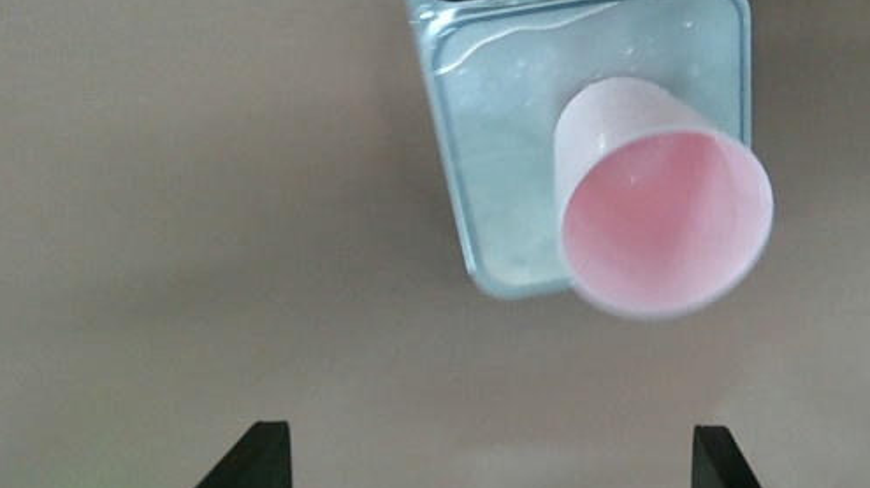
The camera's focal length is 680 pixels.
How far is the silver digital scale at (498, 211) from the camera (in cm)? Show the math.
Physical size ≈ 14.5 cm
Edges: (428, 92), (752, 44)
Size in pixels = √((752 - 428)² + (92 - 44)²) = 328 px
Depth = focal length × physical size / size in pixels = 680 × 14.5 / 328 = 30.1 cm
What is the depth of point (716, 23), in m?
0.298
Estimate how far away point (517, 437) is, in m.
0.445
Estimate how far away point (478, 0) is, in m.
0.291
